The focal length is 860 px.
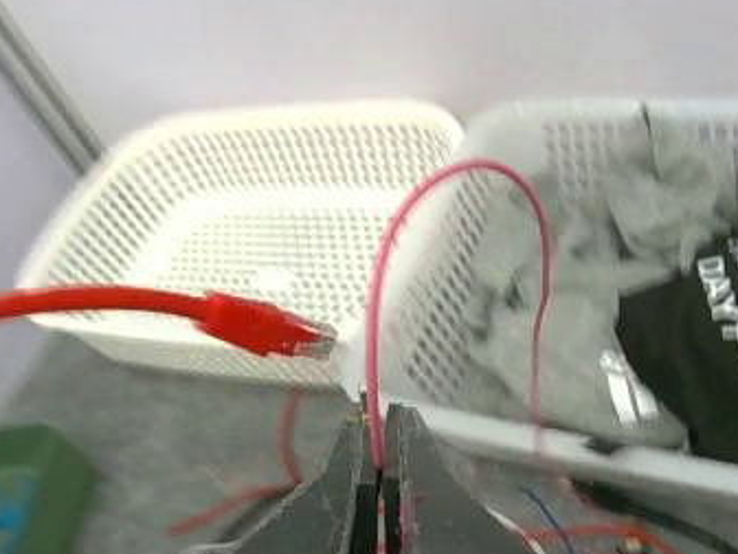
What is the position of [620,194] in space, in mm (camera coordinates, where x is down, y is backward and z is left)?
(-52, -538, -159)

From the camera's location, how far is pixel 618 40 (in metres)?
0.566

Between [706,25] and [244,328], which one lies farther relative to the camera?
[706,25]

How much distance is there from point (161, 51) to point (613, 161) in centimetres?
40.9

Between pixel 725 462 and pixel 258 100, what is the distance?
0.501 meters

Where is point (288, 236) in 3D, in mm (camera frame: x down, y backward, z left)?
(-35, -758, 70)

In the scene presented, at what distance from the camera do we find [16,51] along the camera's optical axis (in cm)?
79.9

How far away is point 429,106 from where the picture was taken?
0.671m

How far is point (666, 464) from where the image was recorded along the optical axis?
38.7cm

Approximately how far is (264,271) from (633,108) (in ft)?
1.097

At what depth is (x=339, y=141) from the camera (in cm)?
73.0

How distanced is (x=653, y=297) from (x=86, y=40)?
1.834 feet

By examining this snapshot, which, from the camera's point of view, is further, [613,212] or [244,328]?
[613,212]

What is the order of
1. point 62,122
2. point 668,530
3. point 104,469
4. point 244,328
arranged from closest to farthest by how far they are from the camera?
point 244,328 < point 668,530 < point 104,469 < point 62,122

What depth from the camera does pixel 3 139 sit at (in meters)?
0.816

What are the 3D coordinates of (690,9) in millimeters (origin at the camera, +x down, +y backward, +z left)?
(-165, -528, -199)

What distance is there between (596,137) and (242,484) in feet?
1.122

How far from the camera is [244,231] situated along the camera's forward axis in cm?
78.5

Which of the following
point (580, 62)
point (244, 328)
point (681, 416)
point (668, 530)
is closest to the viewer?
point (244, 328)

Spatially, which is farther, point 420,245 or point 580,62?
point 580,62

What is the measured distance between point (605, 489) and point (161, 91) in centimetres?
52.8

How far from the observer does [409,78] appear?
0.664 meters

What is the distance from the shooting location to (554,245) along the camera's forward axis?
548mm
